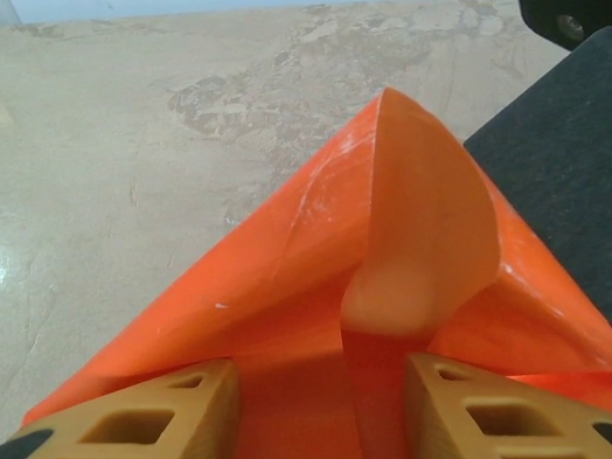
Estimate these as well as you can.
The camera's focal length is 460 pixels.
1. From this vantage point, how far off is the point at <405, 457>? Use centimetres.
The distance from the camera to the point at <405, 457> is 9.1 cm.
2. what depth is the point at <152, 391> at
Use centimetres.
From the viewpoint of this photo, the point at <152, 391> is 7.8 cm away.
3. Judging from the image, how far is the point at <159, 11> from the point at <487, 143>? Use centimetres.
The straight-line distance between the point at <159, 11> and the point at <487, 143> is 51.2 cm.
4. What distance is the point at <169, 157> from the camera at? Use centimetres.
The image puts the point at <169, 157> at a depth of 34.2 cm.
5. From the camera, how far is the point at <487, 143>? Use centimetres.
The depth of the point at <487, 143> is 8.6 cm.
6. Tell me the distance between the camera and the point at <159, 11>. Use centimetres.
The camera sees the point at <159, 11> at a depth of 49.9 cm.
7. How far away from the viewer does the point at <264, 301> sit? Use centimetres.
The distance between the lens and the point at <264, 301> is 7.9 cm.
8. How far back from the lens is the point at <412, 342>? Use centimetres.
The camera is separated from the point at <412, 342> by 9.0 cm.
